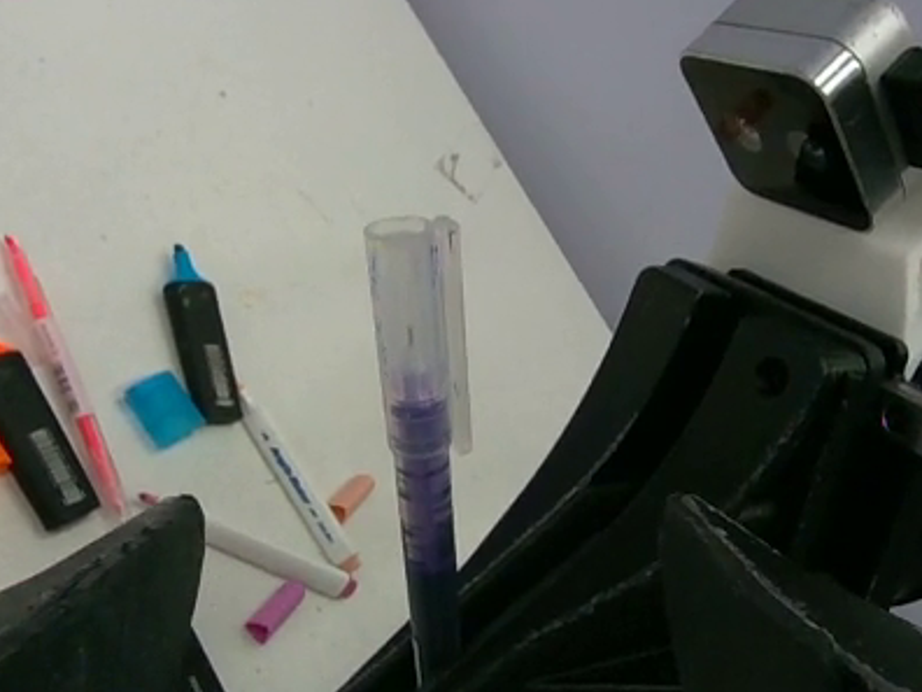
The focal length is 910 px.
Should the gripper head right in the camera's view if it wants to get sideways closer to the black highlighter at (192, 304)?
No
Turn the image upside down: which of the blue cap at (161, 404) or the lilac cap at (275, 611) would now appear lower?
The blue cap
